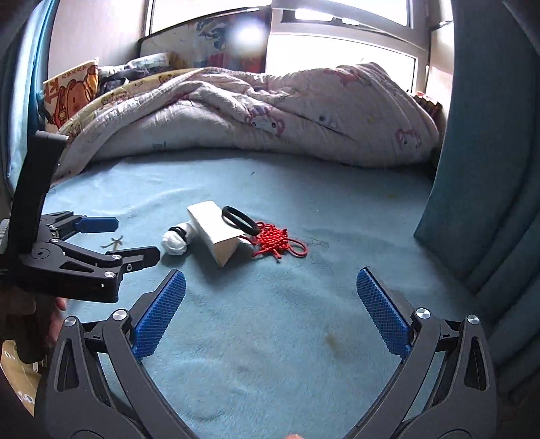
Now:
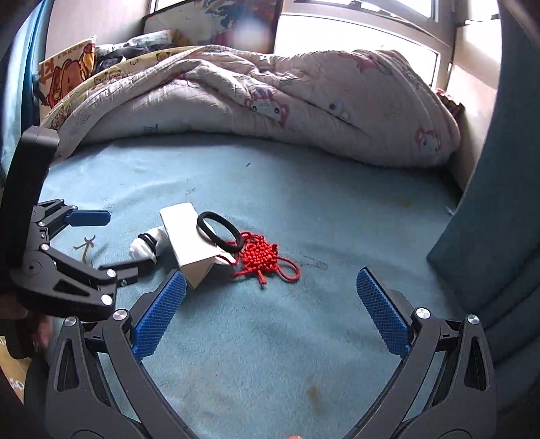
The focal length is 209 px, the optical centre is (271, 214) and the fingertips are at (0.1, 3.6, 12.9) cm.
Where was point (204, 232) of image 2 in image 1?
[229, 220]
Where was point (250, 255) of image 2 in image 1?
[266, 238]
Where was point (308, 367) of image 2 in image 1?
[324, 319]
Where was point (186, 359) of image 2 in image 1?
[220, 323]
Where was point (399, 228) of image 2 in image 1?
[388, 214]
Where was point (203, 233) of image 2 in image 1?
[228, 220]
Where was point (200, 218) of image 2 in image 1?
[224, 210]
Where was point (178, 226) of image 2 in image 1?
[206, 217]
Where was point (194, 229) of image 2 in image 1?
[220, 218]
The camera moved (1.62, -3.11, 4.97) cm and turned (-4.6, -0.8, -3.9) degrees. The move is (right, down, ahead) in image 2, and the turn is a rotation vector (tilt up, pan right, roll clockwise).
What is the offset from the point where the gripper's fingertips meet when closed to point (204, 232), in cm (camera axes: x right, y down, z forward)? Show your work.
In image 1: (229, 220)
Lens distortion: small
Corrected for the turn = (229, 220) rotated by (4.6, 0.8, 3.9) degrees = (232, 200)
Shift in y = 200 - 232 = -32 px
Pixels from centre = 200 - 214 = -14 px
Depth = (focal length · move down - pixels from centre · move ahead) / shift = (209 · (-3.11) - (-14) · 4.97) / (-32) = (-649.99 - (-69.58)) / (-32) = -580.41 / (-32) = 18.1 cm
Right of the camera ≈ -6.0 cm
Down from the camera ≈ 1.7 cm
From the fingertips = (right, down, depth) - fingertips = (-6.0, 1.7, 18.1) - (0.1, 3.6, 12.9) = (-6.1, -1.9, 5.2) cm
Is that point where the fingertips would close? no
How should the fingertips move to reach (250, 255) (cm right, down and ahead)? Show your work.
In image 1: (266, 238)
Lens distortion: small
Corrected for the turn = (266, 238) rotated by (4.6, 0.8, 3.9) degrees = (268, 221)
Shift in y = 221 - 255 = -34 px
Pixels from centre = 221 - 214 = 7 px
Depth = (focal length · move down - pixels from centre · move ahead) / shift = (209 · (-3.11) - 7 · 4.97) / (-34) = (-649.99 - 34.79) / (-34) = -684.78 / (-34) = 20.1 cm
Right of the camera = (x - centre x) · depth / focal length = (250 - 271) · 20.1 / 209 = -2.0 cm
Down from the camera = (y - centre y) · depth / focal length = (255 - 214) · 20.1 / 209 = 3.9 cm
From the fingertips = (right, down, depth) - fingertips = (-2.0, 3.9, 20.1) - (0.1, 3.6, 12.9) = (-2.1, 0.3, 7.2) cm
Is that point where the fingertips would close? no
